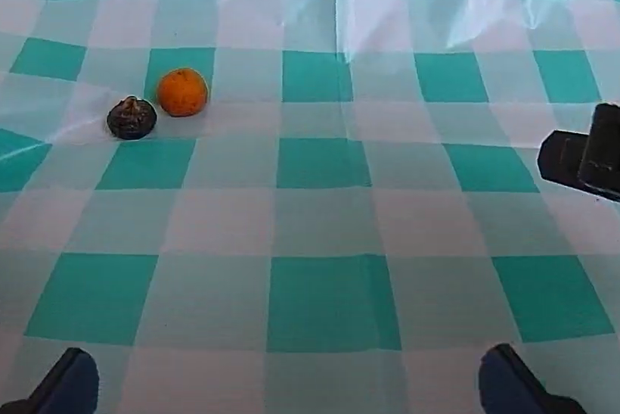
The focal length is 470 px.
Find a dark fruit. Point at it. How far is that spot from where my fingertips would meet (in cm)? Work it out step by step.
Where the fingertips would meet: pixel (289, 343), depth ≈ 13.1 cm
Dark fruit: pixel (131, 118), depth ≈ 31.6 cm
Forward = object depth − fingertip depth = 31.6 − 13.1 = 18.5 cm
Right of the fingertips ≈ -11.3 cm
Down from the fingertips ≈ -10.9 cm
Total distance = √(forward² + right² + down²) = √(18.5² + (-11.3)² + (-10.9)²) = 24.3 cm
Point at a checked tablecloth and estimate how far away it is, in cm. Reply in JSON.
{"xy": [330, 300], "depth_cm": 21.1}
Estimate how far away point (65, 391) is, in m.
0.092
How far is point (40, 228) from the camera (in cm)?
24.9
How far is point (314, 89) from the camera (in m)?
0.371
